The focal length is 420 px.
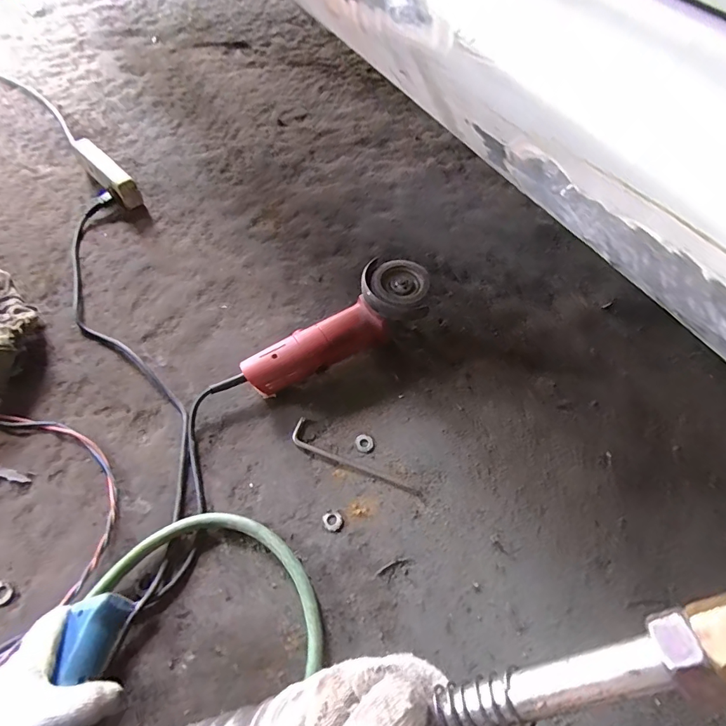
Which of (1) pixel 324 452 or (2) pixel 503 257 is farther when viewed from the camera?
(2) pixel 503 257

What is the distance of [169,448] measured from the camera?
1.772ft

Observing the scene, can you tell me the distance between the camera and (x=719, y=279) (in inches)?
5.15

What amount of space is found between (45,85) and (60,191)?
41.1 centimetres

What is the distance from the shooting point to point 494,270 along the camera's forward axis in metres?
0.734

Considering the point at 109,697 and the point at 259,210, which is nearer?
the point at 109,697

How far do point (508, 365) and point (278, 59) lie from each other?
0.836 meters

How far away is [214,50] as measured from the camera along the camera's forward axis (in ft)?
3.056

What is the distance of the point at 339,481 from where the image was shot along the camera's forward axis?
1.742 ft

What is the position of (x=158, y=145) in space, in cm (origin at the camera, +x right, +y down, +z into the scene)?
(-38.7, -41.4, 80.4)

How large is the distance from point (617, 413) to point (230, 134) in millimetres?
832

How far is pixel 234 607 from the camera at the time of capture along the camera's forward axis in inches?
18.04

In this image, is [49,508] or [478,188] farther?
[478,188]

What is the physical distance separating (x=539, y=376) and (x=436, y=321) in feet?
0.568

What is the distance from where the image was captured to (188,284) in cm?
67.0

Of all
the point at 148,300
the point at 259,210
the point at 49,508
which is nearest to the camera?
the point at 49,508

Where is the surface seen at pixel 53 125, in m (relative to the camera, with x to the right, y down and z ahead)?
(-0.627, -0.480, 0.859)

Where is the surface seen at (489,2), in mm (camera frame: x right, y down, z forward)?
(46, -130, 153)

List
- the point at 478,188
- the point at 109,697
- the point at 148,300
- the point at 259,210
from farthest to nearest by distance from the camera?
the point at 478,188 > the point at 259,210 > the point at 148,300 > the point at 109,697

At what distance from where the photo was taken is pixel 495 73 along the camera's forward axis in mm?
166

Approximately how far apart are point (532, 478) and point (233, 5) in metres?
1.233

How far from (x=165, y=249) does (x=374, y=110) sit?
534 millimetres

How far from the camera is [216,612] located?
0.455 metres
